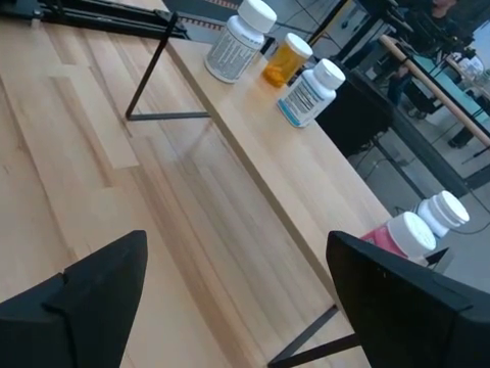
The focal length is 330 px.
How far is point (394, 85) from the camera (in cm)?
292.1
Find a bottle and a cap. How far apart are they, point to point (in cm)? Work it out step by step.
Bottle: at (240, 40), depth ≈ 39.0 cm
Cap: at (329, 75), depth ≈ 40.5 cm
Offset in the image plane ≈ 11.6 cm
Depth offset = 40.5 - 39.0 = 1.5 cm
Distance = √(offset in the image plane² + depth offset²) = √(11.6² + 1.5²) = 11.7 cm
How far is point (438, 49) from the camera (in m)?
2.501
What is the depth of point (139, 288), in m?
0.097
